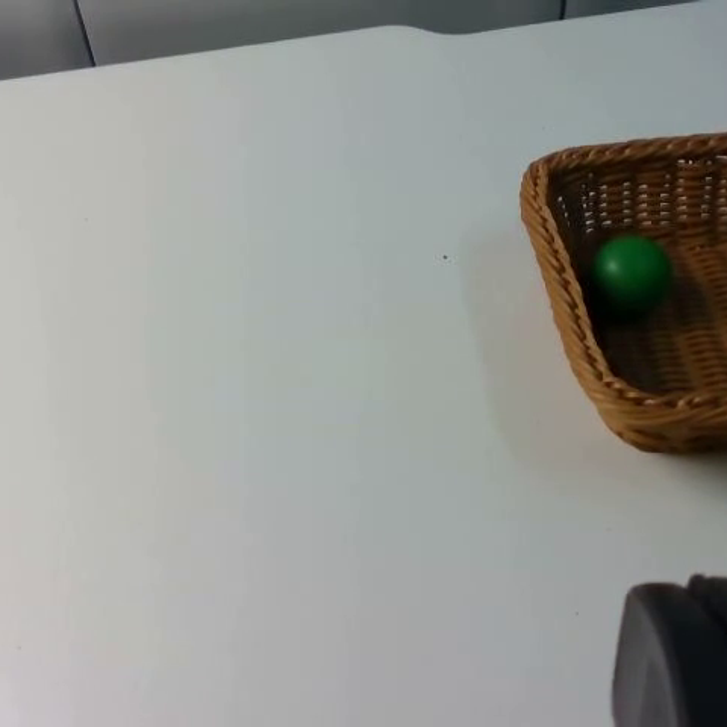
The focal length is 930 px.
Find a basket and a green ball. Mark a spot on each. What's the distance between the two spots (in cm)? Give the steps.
Basket: pixel (718, 370), depth ≈ 48.8 cm
Green ball: pixel (630, 268), depth ≈ 49.7 cm
Gap in the image plane ≈ 6.9 cm
Depth gap = 49.7 − 48.8 = 0.9 cm
Total distance = √(gap in the image plane² + depth gap²) = √(6.9² + 0.9²) = 7.0 cm
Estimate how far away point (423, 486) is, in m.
0.46
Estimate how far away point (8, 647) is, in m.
0.41
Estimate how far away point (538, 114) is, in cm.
65.8
